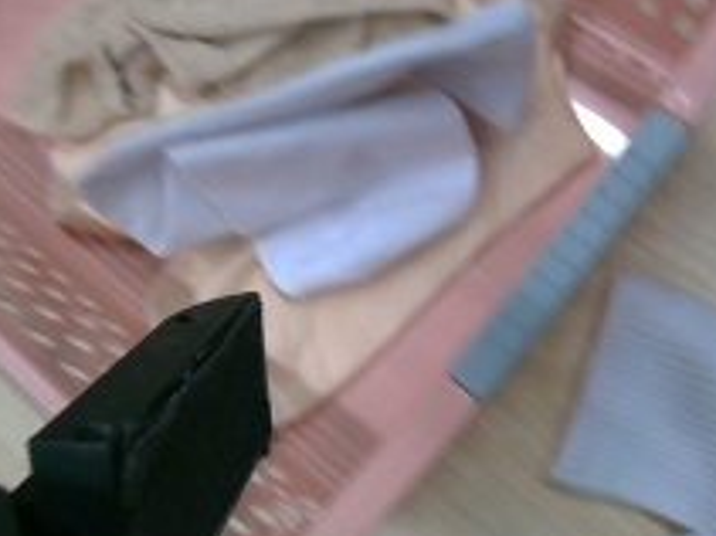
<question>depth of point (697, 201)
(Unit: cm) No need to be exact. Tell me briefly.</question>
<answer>Point (697, 201) is at a depth of 23 centimetres.</answer>
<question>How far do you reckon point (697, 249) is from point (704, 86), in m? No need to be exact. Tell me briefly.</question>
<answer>The straight-line distance between point (697, 249) and point (704, 86) is 0.08 metres.</answer>
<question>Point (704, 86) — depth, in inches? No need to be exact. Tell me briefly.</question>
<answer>The camera sees point (704, 86) at a depth of 6 inches.</answer>
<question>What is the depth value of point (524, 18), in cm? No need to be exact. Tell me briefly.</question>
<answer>The depth of point (524, 18) is 19 centimetres.</answer>
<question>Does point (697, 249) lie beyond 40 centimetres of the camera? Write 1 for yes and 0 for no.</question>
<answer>0</answer>
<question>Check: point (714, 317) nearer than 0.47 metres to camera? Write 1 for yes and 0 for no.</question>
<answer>1</answer>
